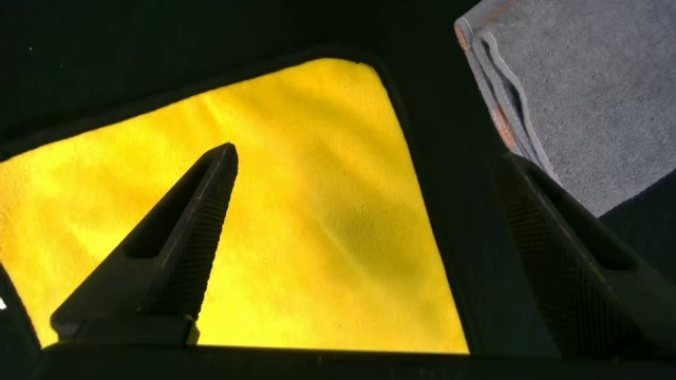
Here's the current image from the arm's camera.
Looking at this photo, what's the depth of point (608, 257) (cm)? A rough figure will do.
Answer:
8 centimetres
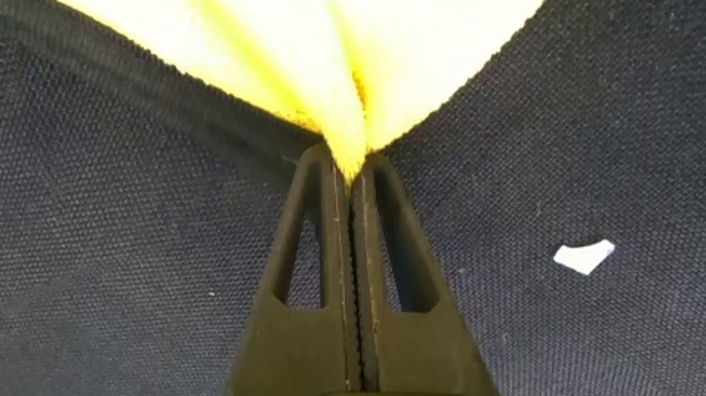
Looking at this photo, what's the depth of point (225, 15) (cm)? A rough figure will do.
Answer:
10 centimetres
